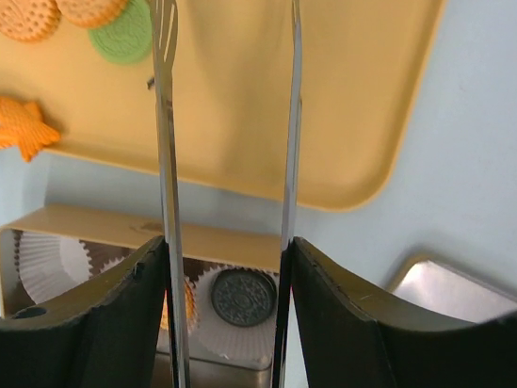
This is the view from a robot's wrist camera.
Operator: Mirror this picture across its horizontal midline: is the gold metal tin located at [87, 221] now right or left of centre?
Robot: left
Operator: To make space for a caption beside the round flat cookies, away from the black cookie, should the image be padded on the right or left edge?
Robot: left
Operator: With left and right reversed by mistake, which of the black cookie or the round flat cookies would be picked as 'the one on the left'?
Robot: the black cookie
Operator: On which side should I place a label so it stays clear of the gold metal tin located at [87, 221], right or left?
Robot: right
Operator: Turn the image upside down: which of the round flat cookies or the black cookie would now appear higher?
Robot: the black cookie
